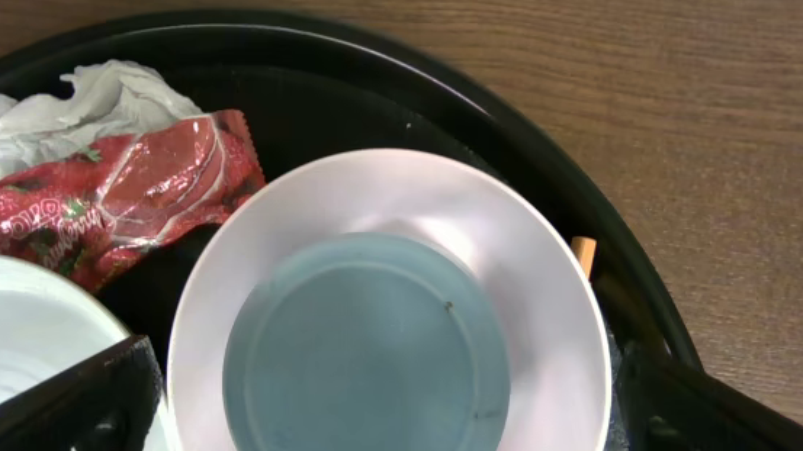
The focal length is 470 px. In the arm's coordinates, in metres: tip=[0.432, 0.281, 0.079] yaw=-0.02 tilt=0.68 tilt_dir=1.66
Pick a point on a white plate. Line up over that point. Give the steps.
White plate: at (411, 193)
Where the gripper would land: (399, 337)
Offset right in the image ≈ 0.006 m
Offset up in the image ≈ 0.044 m
Image right, in the arm's axes = (cos(yaw), sin(yaw)) = (cos(-0.02), sin(-0.02)) = (1.000, -0.020)
Image up, in the arm's axes = (-sin(yaw), cos(yaw)) = (0.020, 1.000)
Move = offset right * image right + offset up * image up = 0.006 * (1.000, -0.020) + 0.044 * (0.020, 1.000) = (0.007, 0.044) m
New position = tip + move = (0.432, 0.281) + (0.007, 0.044) = (0.439, 0.325) m
Length of the move = sqrt(0.007^2 + 0.044^2) = 0.045 m
Lined up before moving (within 0.02 m)? 0.045 >= 0.02, so no
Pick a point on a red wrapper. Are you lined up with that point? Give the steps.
Red wrapper: at (73, 215)
Where the gripper would land: (399, 337)
Offset right in the image ≈ -0.126 m
Offset up in the image ≈ 0.043 m
Image right, in the arm's axes = (cos(yaw), sin(yaw)) = (cos(-0.02), sin(-0.02)) = (1.000, -0.020)
Image up, in the arm's axes = (-sin(yaw), cos(yaw)) = (0.020, 1.000)
Move = offset right * image right + offset up * image up = -0.126 * (1.000, -0.020) + 0.043 * (0.020, 1.000) = (-0.125, 0.046) m
New position = tip + move = (0.432, 0.281) + (-0.125, 0.046) = (0.307, 0.327) m
Length of the move = sqrt((-0.125)^2 + 0.046^2) = 0.133 m
Lined up (within 0.02 m)? 0.133 >= 0.02, so no
